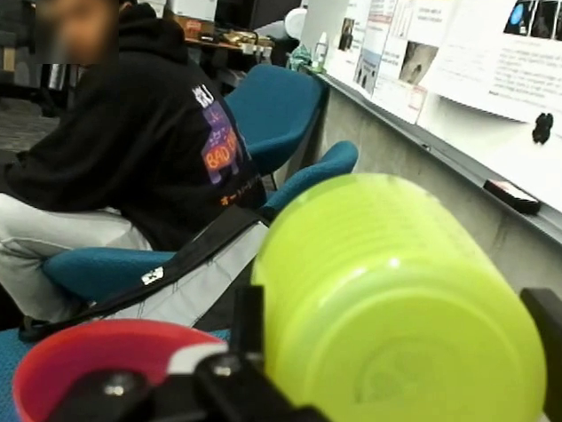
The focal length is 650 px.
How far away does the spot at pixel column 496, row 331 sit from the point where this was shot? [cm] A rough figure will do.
14 cm
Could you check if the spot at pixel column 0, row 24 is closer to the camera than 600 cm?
Yes
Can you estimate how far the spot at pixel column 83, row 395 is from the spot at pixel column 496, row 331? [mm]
86 mm
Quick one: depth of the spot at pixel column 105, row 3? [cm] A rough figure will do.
147 cm
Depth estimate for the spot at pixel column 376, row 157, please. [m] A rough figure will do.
2.15 m
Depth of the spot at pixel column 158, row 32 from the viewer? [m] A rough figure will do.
1.51 m
